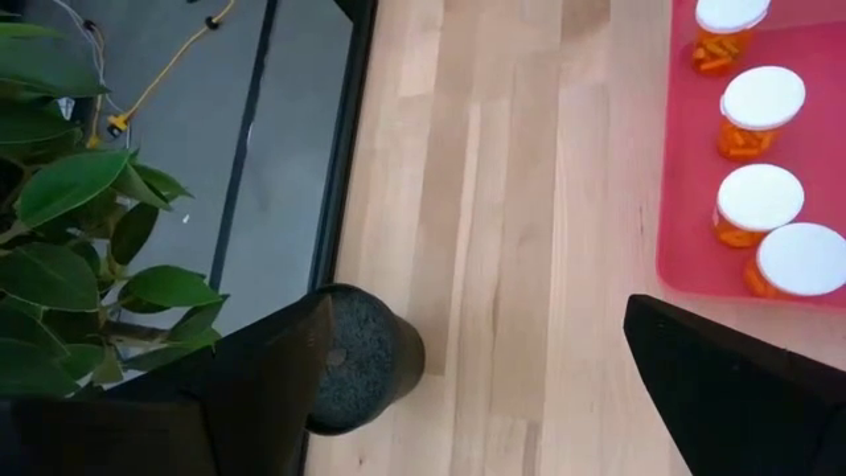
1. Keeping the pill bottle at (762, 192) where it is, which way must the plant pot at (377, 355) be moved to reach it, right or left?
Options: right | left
right
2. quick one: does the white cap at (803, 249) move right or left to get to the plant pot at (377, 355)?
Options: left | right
left
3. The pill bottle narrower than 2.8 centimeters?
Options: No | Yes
No
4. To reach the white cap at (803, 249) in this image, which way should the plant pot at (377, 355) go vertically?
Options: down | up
up
